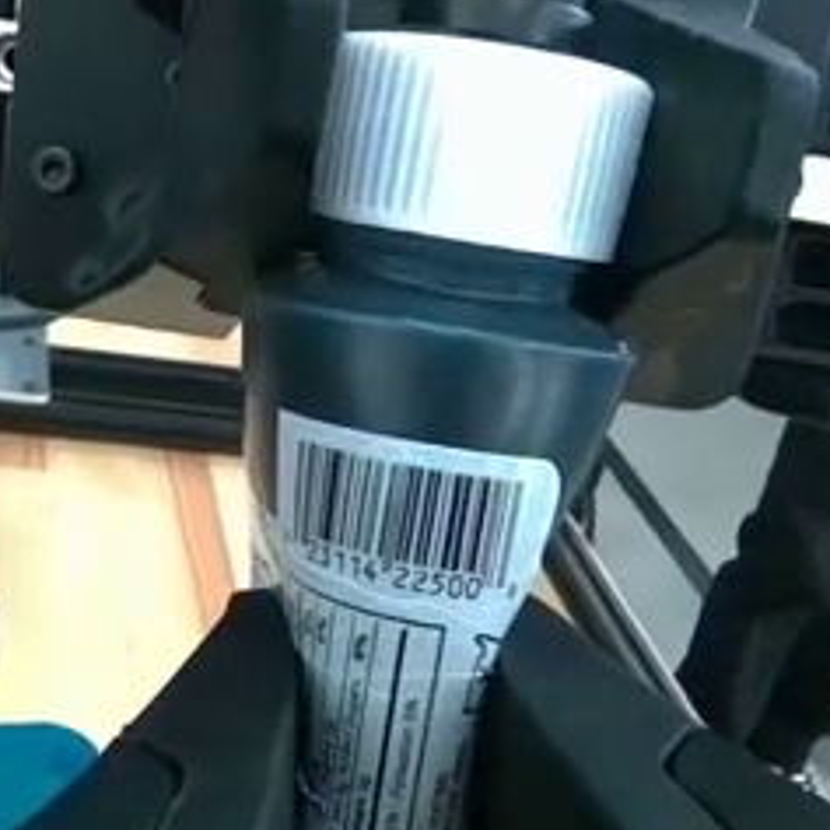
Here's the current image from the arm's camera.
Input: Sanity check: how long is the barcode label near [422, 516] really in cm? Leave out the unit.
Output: 1.7
